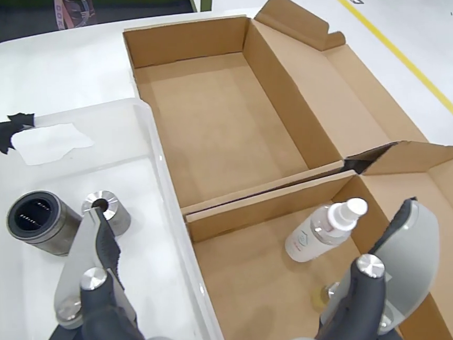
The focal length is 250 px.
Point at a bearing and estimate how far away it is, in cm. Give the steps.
Location: (40, 229)
Opposite edges: (32, 245), (54, 195)
Size in the image = sqrt((54 - 32)^2 + (245 - 195)^2) = 55 px
Actual size: about 5.2 cm
Distance = focal length * actual size / size in the image = 250 * 5.2 / 55 = 23.6 cm
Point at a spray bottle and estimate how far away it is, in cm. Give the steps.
Location: (320, 233)
Opposite edges: (312, 213), (341, 243)
Size in the image = sqrt((341 - 312)^2 + (243 - 213)^2) = 42 px
Actual size: about 3.9 cm
Distance = focal length * actual size / size in the image = 250 * 3.9 / 42 = 23.2 cm
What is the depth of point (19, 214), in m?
0.241
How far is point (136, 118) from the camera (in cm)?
29.5
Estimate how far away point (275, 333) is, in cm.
27.4
